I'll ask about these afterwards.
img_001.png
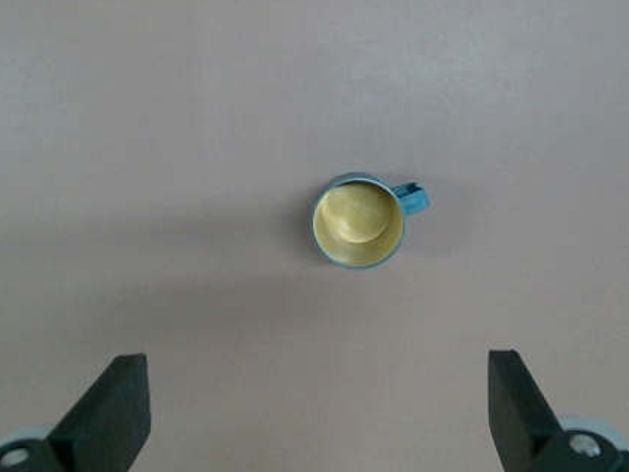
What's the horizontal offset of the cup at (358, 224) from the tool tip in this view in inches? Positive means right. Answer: 0.6
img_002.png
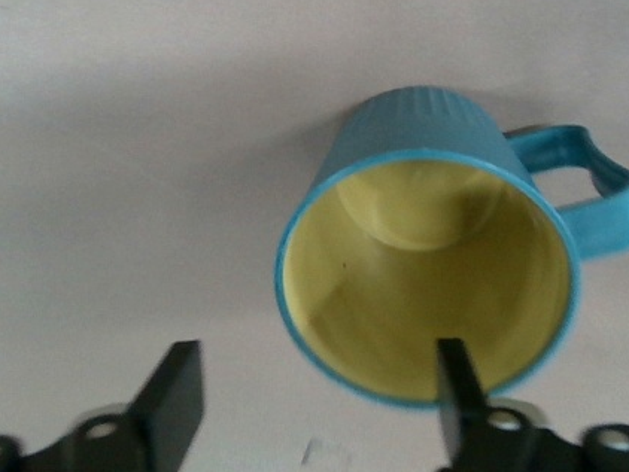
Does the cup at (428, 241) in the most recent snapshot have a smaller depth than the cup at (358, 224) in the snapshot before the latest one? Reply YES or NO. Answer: YES
